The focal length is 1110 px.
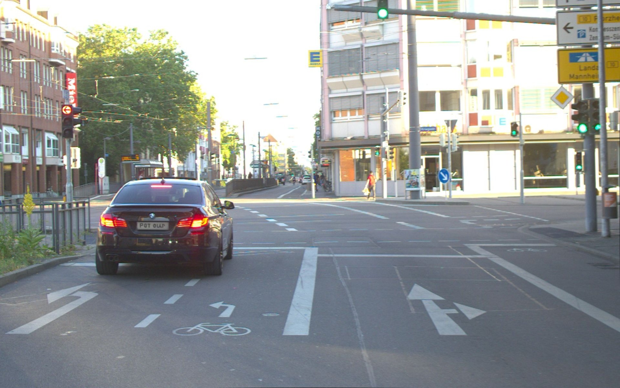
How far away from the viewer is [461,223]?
3236 cm

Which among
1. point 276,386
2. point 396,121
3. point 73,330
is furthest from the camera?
point 396,121

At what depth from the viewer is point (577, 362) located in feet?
31.3

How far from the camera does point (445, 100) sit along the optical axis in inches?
2756

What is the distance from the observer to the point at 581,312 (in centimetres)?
1290

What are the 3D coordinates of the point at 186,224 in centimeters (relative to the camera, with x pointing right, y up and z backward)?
(-174, -49, -1585)

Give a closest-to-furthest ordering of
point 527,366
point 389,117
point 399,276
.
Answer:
point 527,366
point 399,276
point 389,117

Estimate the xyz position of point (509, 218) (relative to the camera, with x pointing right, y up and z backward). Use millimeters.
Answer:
(6323, -885, -34729)

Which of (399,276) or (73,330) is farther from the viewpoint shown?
(399,276)

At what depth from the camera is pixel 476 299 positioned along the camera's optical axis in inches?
551

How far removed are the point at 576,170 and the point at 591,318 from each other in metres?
60.0

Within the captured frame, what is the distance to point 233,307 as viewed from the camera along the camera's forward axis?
43.5ft

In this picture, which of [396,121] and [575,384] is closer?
[575,384]

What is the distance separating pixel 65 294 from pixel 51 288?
0.68m

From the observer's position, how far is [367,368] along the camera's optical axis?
9.16 m

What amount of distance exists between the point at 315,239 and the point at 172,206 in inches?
392

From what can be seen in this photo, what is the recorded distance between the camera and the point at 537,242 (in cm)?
2463

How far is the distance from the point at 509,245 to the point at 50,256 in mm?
9944

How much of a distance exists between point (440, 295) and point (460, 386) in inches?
241

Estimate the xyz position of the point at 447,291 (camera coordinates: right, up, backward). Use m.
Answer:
(1.88, -1.37, -15.00)

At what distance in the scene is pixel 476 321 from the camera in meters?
12.0

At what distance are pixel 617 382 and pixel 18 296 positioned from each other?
26.9ft

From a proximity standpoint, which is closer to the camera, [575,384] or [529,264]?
[575,384]
